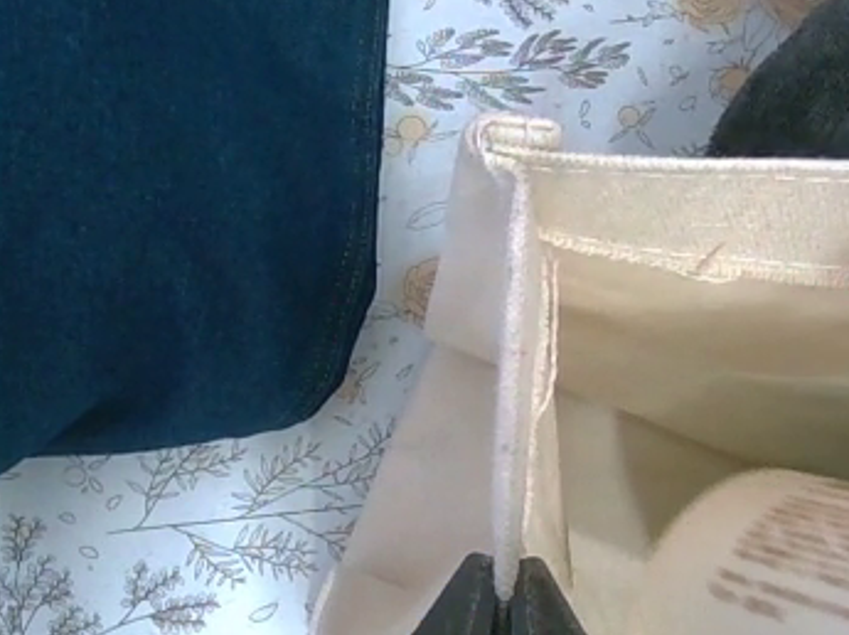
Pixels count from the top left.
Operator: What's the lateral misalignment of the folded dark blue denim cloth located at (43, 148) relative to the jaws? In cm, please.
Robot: Left: 13.6 cm
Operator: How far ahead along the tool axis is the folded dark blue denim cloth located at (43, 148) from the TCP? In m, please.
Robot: 0.170 m
